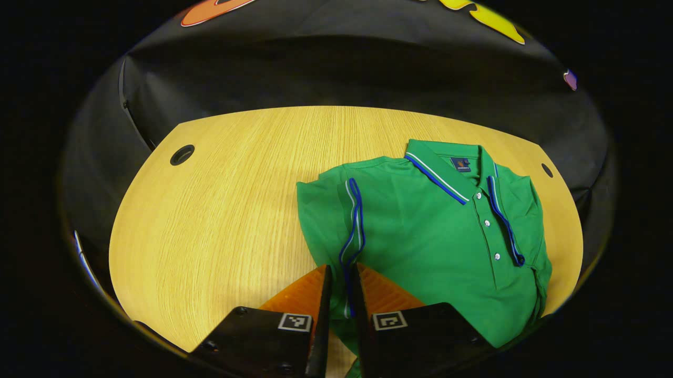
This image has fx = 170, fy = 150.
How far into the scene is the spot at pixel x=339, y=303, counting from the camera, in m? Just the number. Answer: 0.109
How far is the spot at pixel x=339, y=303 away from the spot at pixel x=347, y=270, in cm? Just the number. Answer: 3.7
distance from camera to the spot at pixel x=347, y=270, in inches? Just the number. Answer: 5.4
